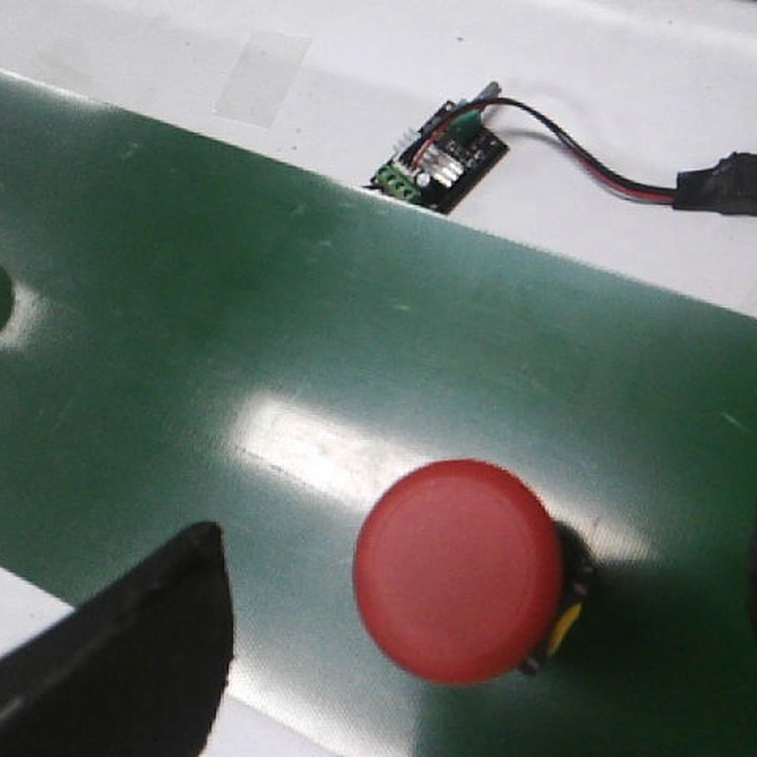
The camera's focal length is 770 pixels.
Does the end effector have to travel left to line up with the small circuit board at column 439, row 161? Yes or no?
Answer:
yes
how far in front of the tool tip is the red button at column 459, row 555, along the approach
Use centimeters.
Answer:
Approx. 1.1 cm.
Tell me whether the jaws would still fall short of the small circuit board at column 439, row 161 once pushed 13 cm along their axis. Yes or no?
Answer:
yes
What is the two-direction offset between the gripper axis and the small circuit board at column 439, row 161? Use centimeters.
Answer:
2.1 cm left; 3.6 cm up.
